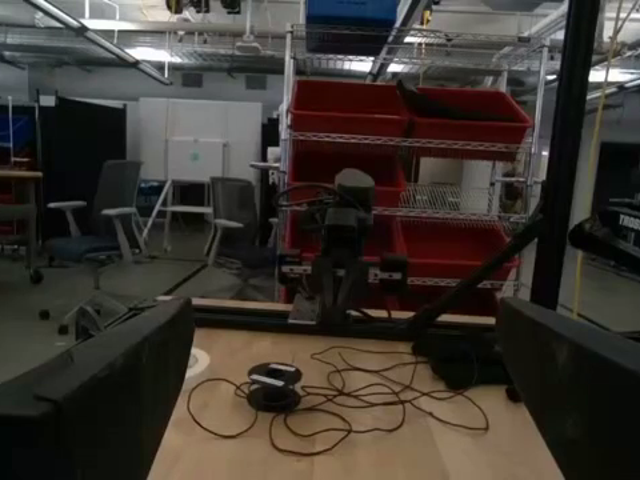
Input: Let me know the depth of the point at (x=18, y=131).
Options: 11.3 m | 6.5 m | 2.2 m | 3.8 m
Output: 3.8 m
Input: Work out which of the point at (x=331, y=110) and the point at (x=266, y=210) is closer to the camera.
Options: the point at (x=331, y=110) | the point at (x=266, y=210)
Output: the point at (x=331, y=110)
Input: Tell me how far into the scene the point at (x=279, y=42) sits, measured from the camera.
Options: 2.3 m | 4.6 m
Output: 4.6 m
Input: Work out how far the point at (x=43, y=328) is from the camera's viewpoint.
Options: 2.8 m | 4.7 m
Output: 2.8 m
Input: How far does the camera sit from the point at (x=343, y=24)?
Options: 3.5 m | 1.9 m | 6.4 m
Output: 1.9 m
